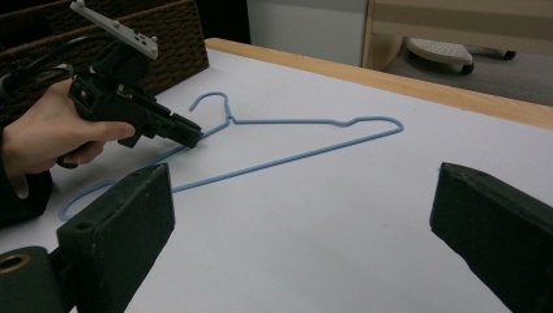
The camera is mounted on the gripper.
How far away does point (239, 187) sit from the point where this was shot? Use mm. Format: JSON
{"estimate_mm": 296}

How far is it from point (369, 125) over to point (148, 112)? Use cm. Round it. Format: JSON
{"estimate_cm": 26}

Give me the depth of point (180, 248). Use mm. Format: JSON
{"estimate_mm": 247}

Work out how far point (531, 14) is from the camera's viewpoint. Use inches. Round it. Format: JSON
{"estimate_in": 40}

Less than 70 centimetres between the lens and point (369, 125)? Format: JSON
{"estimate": true}

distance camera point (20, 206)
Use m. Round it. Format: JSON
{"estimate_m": 0.27}

